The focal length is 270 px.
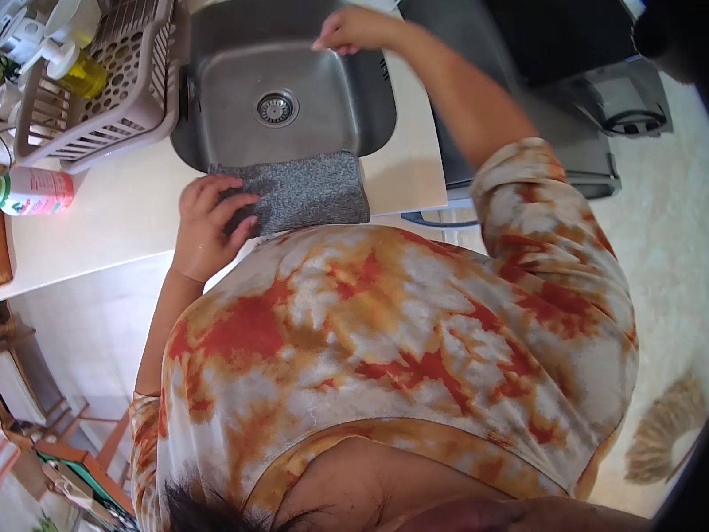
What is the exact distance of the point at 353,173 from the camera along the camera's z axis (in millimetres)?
401

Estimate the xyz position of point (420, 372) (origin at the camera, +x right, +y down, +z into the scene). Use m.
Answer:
(0.039, 0.059, 0.144)

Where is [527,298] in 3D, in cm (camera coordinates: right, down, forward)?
(11.8, 2.1, 15.7)

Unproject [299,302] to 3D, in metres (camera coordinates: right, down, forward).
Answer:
(-0.040, 0.026, 0.192)

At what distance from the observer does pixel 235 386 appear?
153 mm

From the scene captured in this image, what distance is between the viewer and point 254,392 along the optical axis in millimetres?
152

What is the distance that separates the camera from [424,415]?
0.129m

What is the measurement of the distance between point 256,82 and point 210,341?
60.8 centimetres

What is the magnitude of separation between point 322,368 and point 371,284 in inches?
2.45

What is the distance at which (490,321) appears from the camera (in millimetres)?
153

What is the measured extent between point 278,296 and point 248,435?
0.106 meters

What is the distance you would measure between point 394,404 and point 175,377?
160 millimetres

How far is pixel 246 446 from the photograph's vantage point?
128 millimetres

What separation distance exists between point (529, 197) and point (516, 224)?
0.097 ft

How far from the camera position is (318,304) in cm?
18.5

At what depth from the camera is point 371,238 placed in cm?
20.7

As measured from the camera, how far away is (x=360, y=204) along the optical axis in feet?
1.340
